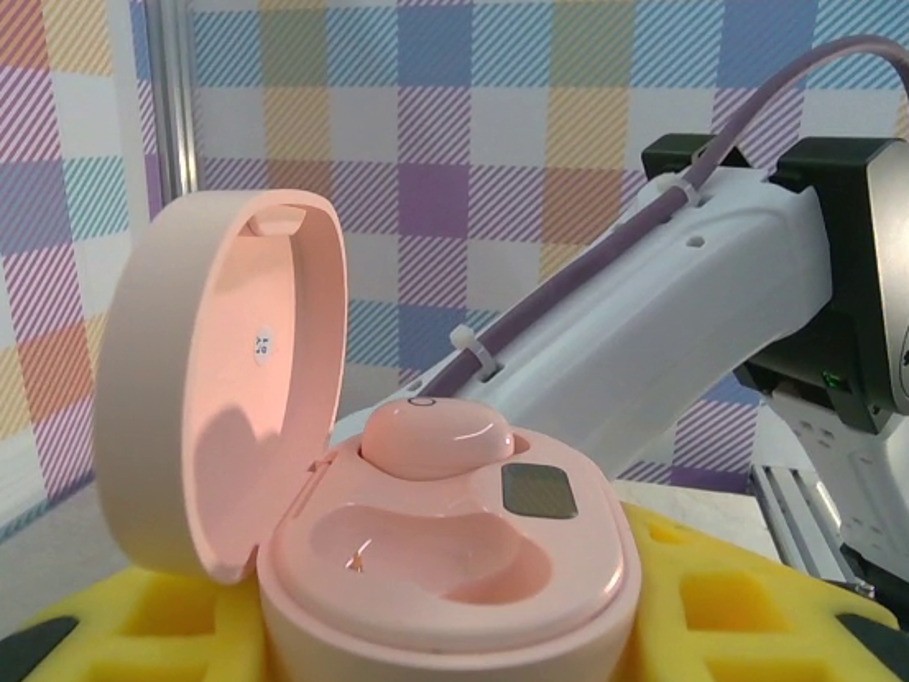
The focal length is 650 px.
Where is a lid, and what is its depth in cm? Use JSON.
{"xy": [229, 385], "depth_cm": 7.8}
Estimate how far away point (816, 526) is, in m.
0.643
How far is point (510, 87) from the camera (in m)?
0.731
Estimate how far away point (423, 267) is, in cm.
80.7
